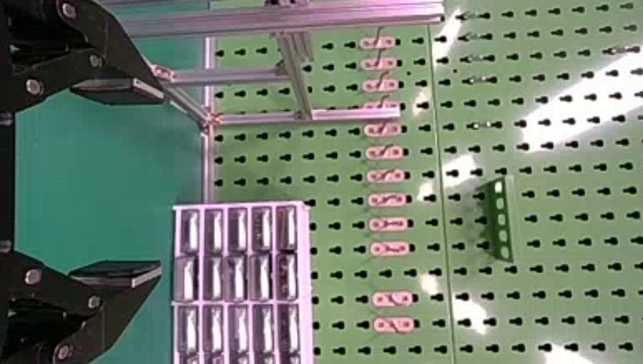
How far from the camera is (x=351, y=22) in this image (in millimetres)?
359

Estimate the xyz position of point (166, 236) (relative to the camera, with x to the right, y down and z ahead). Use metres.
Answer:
(-0.259, 0.092, 0.596)

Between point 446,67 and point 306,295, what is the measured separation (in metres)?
0.559

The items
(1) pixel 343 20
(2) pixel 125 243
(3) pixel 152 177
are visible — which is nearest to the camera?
(1) pixel 343 20

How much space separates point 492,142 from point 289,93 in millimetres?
444

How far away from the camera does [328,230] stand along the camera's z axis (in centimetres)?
74.7

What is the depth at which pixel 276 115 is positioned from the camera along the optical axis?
2.520 ft

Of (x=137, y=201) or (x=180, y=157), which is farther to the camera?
(x=180, y=157)

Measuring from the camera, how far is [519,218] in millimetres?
729

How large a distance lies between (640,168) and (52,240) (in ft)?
3.276

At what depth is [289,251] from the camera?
0.589 metres

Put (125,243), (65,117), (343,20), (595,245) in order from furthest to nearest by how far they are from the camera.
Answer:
(595,245)
(125,243)
(65,117)
(343,20)

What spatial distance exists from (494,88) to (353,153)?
1.090ft

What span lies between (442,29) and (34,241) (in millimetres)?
813

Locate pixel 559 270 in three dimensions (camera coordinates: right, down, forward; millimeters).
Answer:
(472, 175, 714)

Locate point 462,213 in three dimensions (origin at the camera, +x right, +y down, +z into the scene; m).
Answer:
(0.289, 0.065, 0.738)

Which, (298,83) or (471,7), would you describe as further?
(471,7)

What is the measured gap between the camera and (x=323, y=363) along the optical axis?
28.02 inches

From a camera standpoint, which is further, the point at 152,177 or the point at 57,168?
the point at 152,177

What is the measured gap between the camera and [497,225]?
0.701m

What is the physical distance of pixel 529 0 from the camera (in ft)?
2.597

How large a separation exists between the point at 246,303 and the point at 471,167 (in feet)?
1.698

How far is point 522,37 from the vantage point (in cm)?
78.1
